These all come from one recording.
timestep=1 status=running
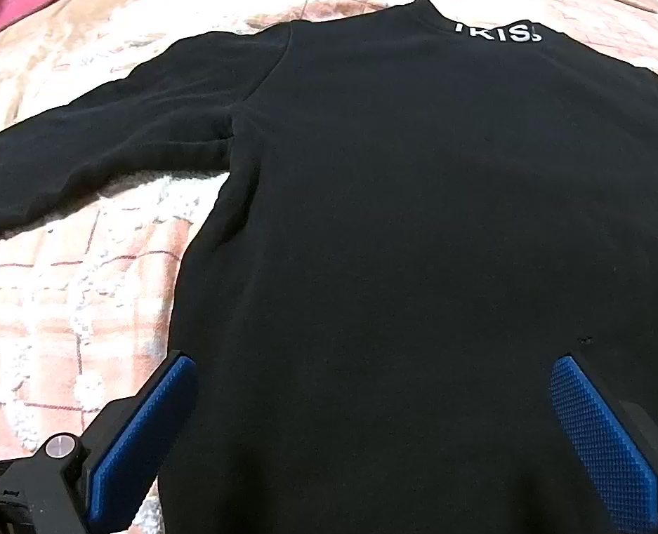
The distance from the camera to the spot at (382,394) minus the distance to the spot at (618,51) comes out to -208 mm.
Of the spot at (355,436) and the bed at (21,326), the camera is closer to the spot at (355,436).
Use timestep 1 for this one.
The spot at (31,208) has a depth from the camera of 213 mm.
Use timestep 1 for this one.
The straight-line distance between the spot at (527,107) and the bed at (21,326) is 343 mm.
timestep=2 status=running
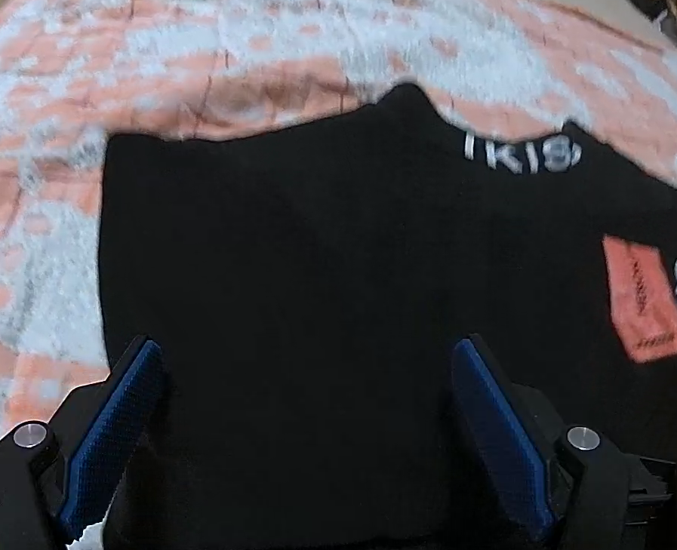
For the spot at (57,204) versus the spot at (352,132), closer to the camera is the spot at (57,204).
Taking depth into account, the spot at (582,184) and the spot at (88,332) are 265 mm apart.
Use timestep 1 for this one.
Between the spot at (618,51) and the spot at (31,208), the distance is 575 mm.
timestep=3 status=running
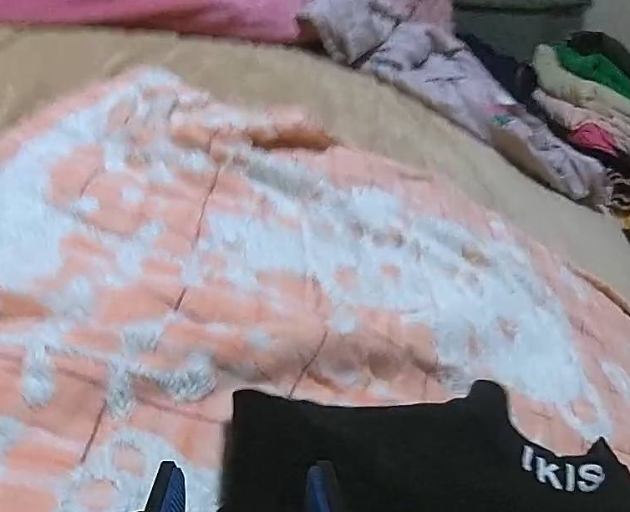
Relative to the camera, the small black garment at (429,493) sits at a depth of 206 mm.
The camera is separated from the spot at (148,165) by 335 mm.
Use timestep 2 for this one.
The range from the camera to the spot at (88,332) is 157 mm.
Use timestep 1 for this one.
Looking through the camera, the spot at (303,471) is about 149 mm away.
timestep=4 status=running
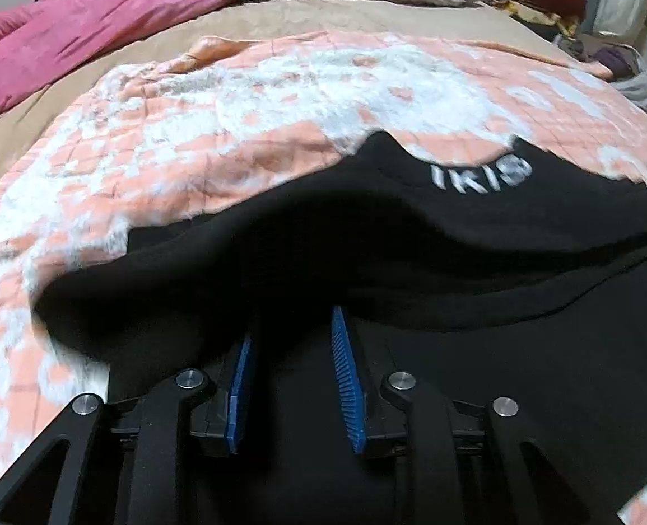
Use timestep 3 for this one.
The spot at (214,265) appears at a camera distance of 286 mm.
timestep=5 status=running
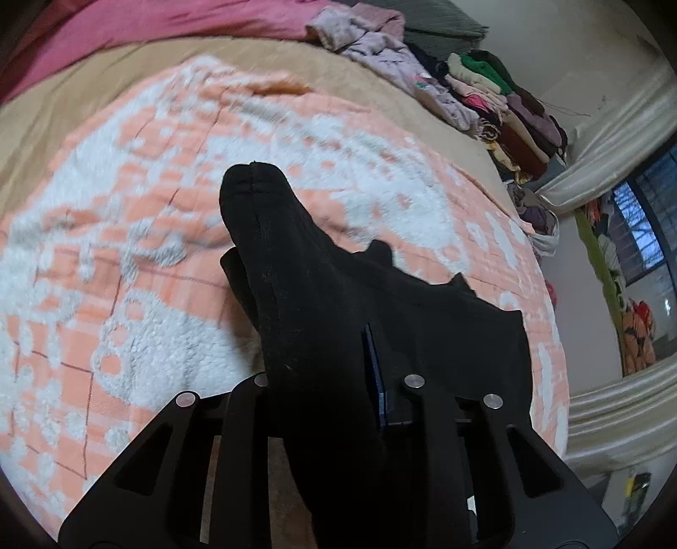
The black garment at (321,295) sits 92 mm from the camera.
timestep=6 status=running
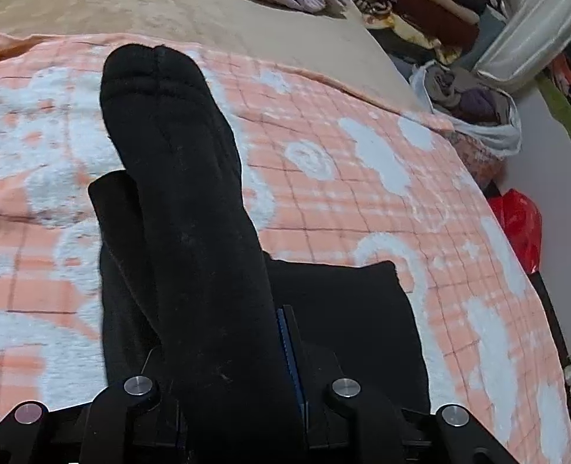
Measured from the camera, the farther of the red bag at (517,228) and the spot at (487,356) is the red bag at (517,228).
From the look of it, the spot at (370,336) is 277 mm from the camera.
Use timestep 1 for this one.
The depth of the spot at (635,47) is 388 mm.
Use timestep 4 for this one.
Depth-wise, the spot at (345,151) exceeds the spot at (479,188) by 31 mm.
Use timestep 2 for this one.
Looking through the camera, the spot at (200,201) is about 169 mm away.
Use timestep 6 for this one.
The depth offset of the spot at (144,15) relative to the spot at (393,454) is 408 mm.
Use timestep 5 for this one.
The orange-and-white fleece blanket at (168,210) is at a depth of 156 mm.
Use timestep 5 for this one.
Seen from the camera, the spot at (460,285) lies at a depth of 279 mm.
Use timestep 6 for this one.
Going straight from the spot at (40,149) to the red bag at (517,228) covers 1575 mm.
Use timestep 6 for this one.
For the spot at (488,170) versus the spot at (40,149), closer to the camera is the spot at (40,149).
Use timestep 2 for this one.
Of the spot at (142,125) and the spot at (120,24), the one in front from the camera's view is the spot at (142,125).
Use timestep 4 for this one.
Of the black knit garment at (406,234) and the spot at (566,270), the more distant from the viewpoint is the spot at (566,270).
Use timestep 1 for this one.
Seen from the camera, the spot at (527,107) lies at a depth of 266 mm.
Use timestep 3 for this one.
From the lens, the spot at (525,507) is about 236 mm away.
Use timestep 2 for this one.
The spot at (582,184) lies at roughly 245 mm from the camera.
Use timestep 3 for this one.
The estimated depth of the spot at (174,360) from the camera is 208 mm.
